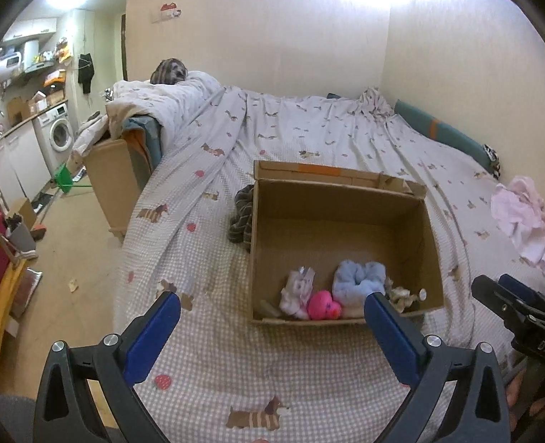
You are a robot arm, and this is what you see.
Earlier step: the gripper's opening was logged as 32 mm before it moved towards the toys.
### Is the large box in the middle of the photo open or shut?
The large box is open.

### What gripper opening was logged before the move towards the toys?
32 mm

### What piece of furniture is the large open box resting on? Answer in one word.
Bed

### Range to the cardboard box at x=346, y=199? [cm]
32.8 centimeters

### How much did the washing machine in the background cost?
The photo can't show what the washing machine cost.

